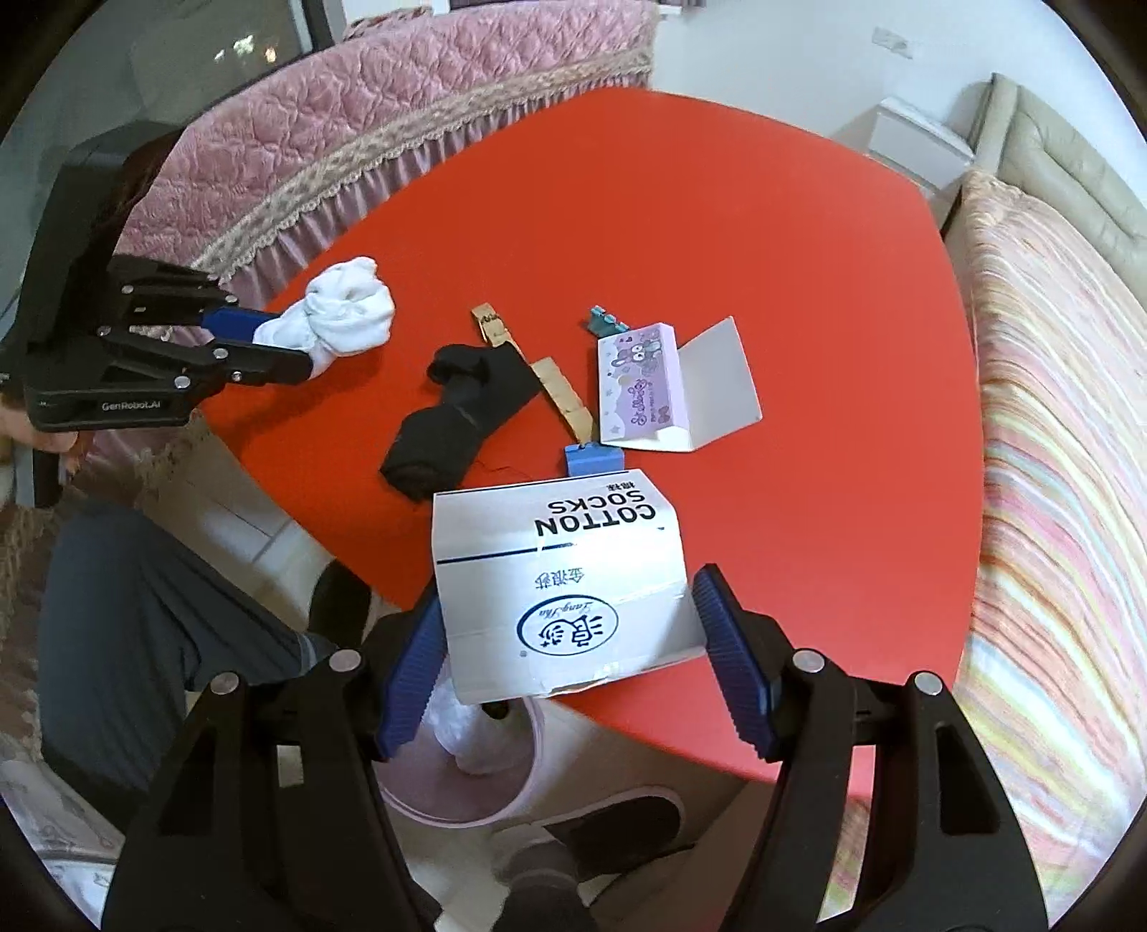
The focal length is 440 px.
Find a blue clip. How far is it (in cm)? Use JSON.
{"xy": [591, 459], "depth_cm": 19.6}
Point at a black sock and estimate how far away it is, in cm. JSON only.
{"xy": [459, 416], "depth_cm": 18.5}
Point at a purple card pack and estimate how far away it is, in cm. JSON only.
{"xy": [637, 391], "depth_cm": 20.2}
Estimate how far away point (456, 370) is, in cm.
19.8
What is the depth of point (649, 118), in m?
0.43
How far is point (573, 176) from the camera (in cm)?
34.0
